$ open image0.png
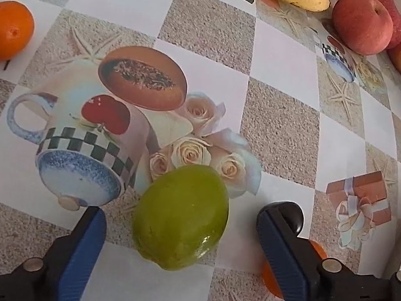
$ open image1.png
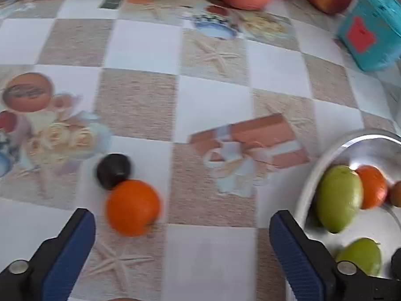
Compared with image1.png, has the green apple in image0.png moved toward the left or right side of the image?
left
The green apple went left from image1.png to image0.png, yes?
yes
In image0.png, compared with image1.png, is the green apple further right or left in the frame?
left
